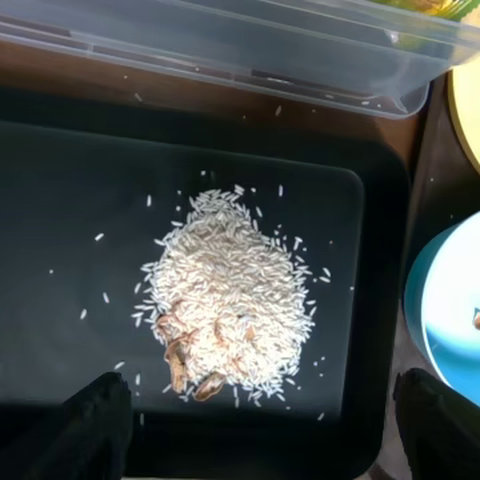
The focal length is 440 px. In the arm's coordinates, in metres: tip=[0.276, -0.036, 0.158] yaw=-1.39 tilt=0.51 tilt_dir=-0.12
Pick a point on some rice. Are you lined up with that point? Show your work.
Rice: pixel (227, 280)
Spot straight below the gripper: (212, 305)
Error right in the image ≈ 0.009 m
Error up in the image ≈ 0.015 m
Image right, in the arm's axes = (cos(yaw), sin(yaw)) = (cos(-1.39), sin(-1.39)) = (0.180, -0.984)
Image up, in the arm's axes = (-sin(yaw), cos(yaw)) = (0.984, 0.180)
Move = error right × image right + error up × image up = 0.009 × (0.180, -0.984) + 0.015 × (0.984, 0.180) = (0.016, -0.006) m
Goal = tip + move = (0.276, -0.036) + (0.016, -0.006) = (0.292, -0.042) m
Distance to move = √(0.016² + (-0.006)²) = 0.017 m
Lined up (within 0.02 m)? 0.017 < 0.02, so yes
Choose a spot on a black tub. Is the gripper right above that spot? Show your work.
Black tub: pixel (6, 172)
Spot straight below the gripper: (212, 305)
Error right in the image ≈ -0.116 m
Error up in the image ≈ 0.074 m
Image right, in the arm's axes = (cos(yaw), sin(yaw)) = (cos(-1.39), sin(-1.39)) = (0.180, -0.984)
Image up, in the arm's axes = (-sin(yaw), cos(yaw)) = (0.984, 0.180)
Move = error right × image right + error up × image up = -0.116 × (0.180, -0.984) + 0.074 × (0.984, 0.180) = (0.052, 0.127) m
Goal = tip + move = (0.276, -0.036) + (0.052, 0.127) = (0.328, 0.091) m
Distance to move = √(0.052² + 0.127²) = 0.137 m
Lined up (within 0.02 m)? 0.137 ≥ 0.02, so no
